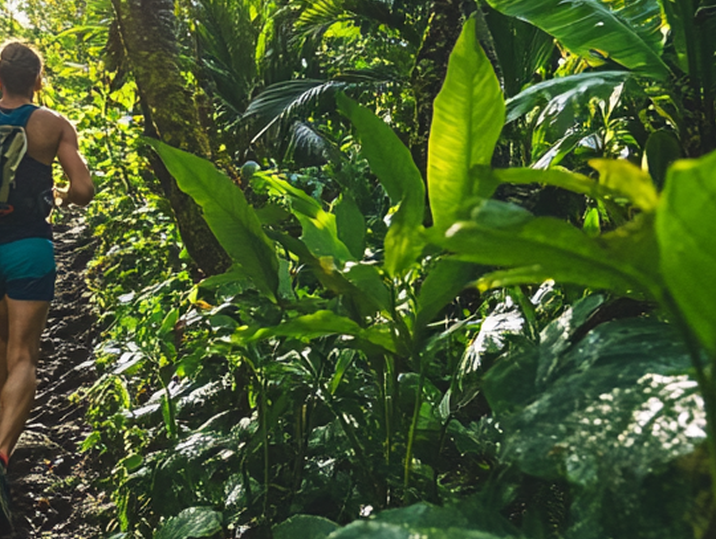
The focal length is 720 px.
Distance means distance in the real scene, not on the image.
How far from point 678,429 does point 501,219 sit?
0.74 ft

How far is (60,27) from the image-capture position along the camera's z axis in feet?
26.1

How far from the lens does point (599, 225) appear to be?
1.29 metres

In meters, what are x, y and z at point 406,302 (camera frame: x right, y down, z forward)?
(0.07, 0.05, 1.09)

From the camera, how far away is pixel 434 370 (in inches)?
56.2

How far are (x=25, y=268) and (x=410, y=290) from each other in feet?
7.17

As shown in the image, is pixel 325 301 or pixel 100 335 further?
pixel 100 335

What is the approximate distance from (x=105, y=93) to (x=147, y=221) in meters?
1.16

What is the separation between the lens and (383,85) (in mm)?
3592

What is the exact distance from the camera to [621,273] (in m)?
0.50

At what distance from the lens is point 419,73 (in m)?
2.16

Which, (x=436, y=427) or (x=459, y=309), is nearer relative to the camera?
(x=436, y=427)

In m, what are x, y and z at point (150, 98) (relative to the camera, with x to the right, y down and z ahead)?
(-0.73, -0.60, 2.48)

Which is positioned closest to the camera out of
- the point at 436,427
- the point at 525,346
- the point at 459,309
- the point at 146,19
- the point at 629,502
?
the point at 629,502

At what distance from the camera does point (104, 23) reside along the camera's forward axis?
553 cm

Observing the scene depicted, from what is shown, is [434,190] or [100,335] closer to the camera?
[434,190]

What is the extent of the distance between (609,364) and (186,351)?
1.62 meters

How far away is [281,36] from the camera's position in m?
4.53

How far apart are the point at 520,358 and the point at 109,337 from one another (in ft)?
8.39

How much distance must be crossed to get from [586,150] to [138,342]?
1.61 meters

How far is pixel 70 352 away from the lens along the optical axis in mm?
3603

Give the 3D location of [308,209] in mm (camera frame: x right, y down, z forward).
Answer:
(-84, -92, 1143)

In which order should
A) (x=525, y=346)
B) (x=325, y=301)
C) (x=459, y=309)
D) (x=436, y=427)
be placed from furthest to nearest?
(x=459, y=309)
(x=325, y=301)
(x=436, y=427)
(x=525, y=346)
